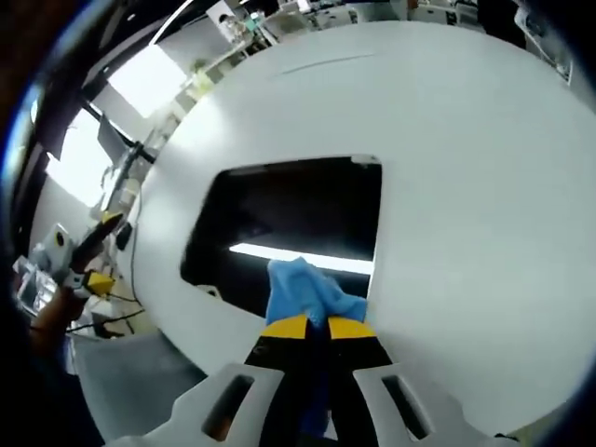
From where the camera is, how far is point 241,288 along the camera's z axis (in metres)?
0.169

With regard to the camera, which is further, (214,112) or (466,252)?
(214,112)

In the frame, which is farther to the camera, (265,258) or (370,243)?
(265,258)

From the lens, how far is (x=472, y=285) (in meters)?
0.100

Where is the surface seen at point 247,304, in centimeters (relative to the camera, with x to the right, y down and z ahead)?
(-5.4, 6.8, 15.9)

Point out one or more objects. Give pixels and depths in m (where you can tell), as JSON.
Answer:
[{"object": "dark rectangular mirror", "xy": [289, 214]}, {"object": "blue cleaning cloth", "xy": [303, 291], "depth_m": 0.115}]

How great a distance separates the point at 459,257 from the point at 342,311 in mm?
95

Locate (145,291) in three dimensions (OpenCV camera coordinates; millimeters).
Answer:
(-296, 115, 252)

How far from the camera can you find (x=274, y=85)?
35.2 cm

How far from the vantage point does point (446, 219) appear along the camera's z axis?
0.416ft

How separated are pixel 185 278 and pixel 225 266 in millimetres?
76

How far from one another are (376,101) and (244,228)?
22.6cm

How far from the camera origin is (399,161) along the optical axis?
0.162m

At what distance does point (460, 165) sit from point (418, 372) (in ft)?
0.578

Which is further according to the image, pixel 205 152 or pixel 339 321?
pixel 205 152

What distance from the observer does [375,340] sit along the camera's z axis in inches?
3.01

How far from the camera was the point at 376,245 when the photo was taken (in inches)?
5.46

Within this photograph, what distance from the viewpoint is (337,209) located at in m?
0.163
